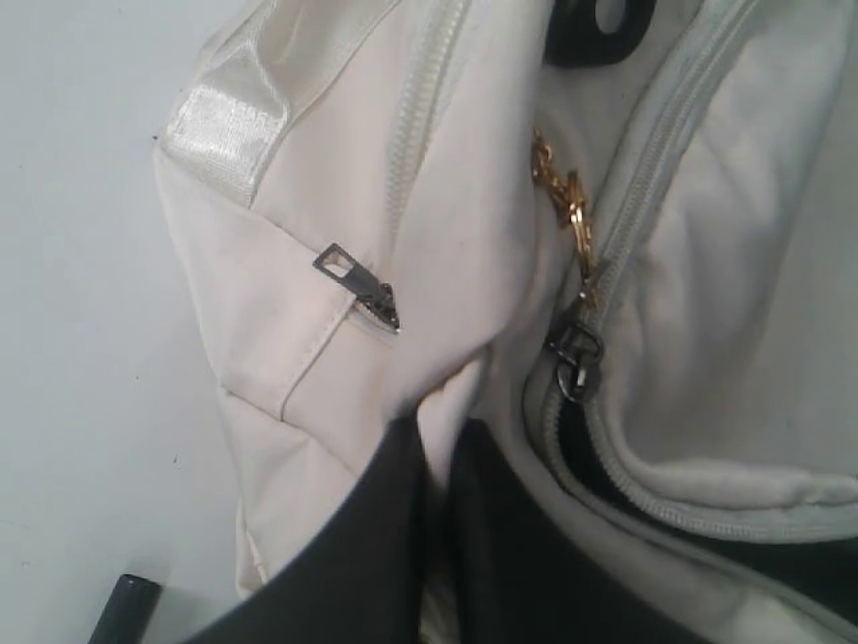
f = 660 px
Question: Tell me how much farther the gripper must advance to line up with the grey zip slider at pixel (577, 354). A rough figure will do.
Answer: About 0.03 m along the axis.

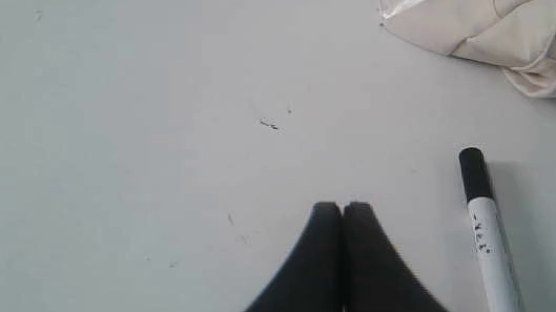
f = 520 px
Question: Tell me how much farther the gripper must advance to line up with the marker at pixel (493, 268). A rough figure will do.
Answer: About 0.08 m along the axis.

